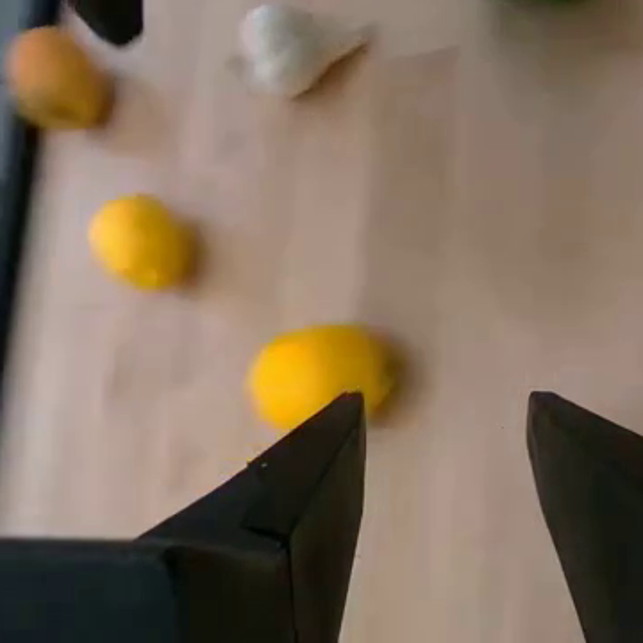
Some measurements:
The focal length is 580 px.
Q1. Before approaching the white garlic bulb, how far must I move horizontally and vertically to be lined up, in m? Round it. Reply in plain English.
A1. To point right at the white garlic bulb, I need to shift 0.06 meters to the left and 0.09 meters up.

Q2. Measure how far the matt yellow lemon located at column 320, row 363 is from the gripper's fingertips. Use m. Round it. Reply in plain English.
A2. The straight-line distance between the gripper tips and the matt yellow lemon located at column 320, row 363 is 0.15 meters.

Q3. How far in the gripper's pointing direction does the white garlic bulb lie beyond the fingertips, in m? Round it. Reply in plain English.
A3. Only counting the approach direction, the white garlic bulb is forward of the fingertip plane by 0.24 meters.

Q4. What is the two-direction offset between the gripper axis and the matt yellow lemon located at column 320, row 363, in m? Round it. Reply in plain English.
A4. The alignment correction needed for the matt yellow lemon located at column 320, row 363 in the tool frame is 0.04 meters to the left and 0.05 meters down.

